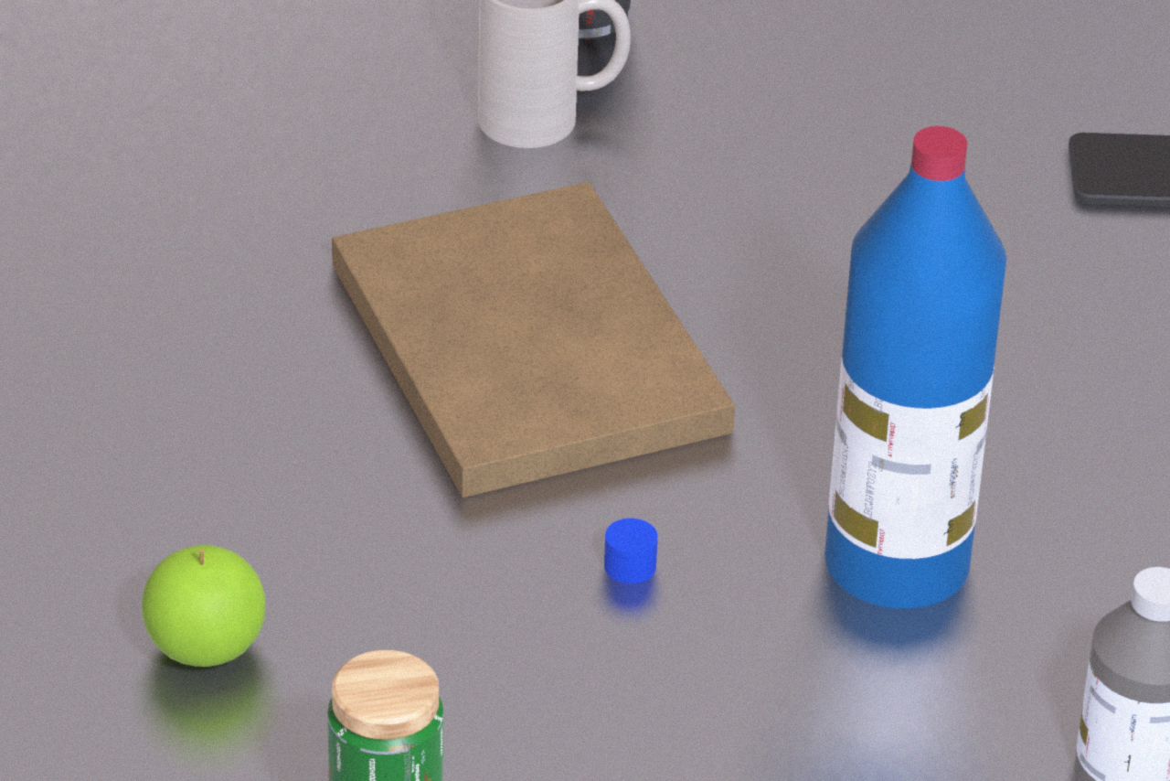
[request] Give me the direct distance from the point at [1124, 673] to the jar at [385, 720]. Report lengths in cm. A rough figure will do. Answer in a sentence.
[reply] The distance is about 41 centimeters.
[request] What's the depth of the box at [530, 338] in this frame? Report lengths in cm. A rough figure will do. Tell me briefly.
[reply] 255 centimeters.
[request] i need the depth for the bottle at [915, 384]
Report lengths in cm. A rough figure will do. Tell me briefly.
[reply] 229 centimeters from the camera.
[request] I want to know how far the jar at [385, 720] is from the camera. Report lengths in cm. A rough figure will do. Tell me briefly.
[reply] Estimated at 215 centimeters.
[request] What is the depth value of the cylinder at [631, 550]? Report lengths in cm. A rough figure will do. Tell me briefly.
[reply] 240 centimeters, roughly.
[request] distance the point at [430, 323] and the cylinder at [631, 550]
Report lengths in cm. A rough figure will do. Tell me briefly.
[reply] Roughly 25 centimeters.
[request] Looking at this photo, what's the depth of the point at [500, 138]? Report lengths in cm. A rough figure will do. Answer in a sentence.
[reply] The point at [500, 138] sits about 275 centimeters away.
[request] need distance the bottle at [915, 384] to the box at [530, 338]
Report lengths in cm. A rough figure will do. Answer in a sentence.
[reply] That's roughly 34 centimeters.
